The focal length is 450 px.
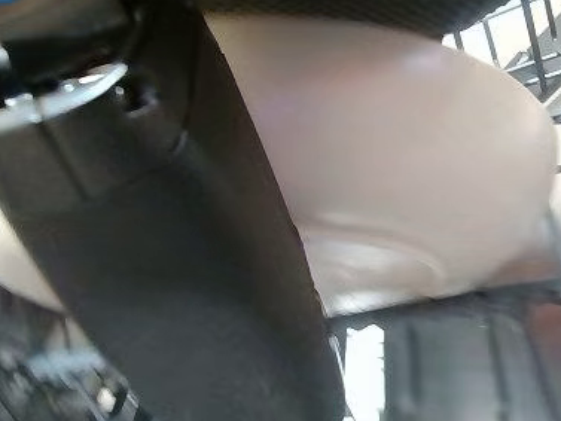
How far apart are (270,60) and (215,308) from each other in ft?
0.176

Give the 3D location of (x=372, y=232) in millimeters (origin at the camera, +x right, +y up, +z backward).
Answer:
(24, -6, -117)

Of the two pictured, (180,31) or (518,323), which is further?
(518,323)

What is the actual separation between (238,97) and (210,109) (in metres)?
0.012

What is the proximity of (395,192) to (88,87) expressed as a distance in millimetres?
78

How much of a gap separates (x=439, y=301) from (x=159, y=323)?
0.345 ft

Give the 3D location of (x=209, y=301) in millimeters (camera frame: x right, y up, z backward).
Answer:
(-10, -13, -66)

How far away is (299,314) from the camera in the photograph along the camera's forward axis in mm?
76

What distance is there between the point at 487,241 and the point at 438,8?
6.7cm

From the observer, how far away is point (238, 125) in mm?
71

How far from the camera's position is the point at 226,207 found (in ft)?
0.199

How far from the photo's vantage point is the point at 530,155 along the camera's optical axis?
11.1 cm

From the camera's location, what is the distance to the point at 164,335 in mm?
71

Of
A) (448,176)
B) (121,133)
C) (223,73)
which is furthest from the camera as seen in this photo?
(448,176)

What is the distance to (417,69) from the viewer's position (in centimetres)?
10.0

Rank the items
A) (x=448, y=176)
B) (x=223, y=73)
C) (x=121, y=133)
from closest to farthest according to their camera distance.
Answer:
(x=121, y=133) → (x=223, y=73) → (x=448, y=176)

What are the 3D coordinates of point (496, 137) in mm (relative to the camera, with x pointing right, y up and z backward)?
(54, 18, -109)

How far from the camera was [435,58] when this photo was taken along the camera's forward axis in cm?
10.0

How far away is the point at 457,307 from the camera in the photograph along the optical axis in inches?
6.02

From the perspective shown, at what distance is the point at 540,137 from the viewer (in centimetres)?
11.2

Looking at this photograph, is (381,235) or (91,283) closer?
(91,283)

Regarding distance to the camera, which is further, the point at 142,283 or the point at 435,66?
the point at 435,66
